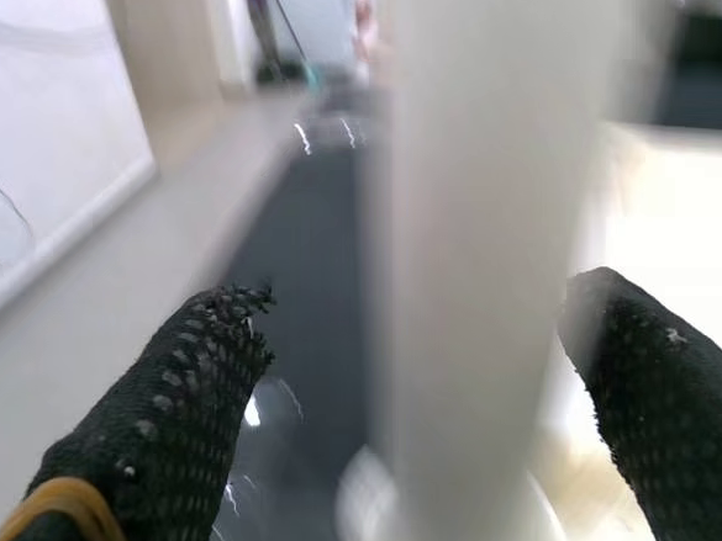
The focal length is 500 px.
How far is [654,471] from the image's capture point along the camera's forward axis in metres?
0.07

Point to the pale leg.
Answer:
(486, 265)

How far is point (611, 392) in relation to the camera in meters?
0.08

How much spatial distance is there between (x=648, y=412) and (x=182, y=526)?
6.6 cm

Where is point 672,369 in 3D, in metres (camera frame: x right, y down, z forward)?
(0.043, 0.014, 0.069)

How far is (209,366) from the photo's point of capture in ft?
0.24

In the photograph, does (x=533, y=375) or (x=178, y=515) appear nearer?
(x=178, y=515)

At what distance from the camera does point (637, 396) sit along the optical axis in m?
0.07

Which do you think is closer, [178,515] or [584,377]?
[178,515]

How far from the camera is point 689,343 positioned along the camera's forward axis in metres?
0.07

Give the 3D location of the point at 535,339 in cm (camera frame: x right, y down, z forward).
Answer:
(3.0, 1.2, 8.7)

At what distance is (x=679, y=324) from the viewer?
75 mm

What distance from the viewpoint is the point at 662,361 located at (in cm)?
7.1

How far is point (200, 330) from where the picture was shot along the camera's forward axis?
3.02 inches

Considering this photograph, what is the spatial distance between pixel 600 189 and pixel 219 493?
7.0 cm

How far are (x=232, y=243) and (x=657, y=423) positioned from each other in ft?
0.90
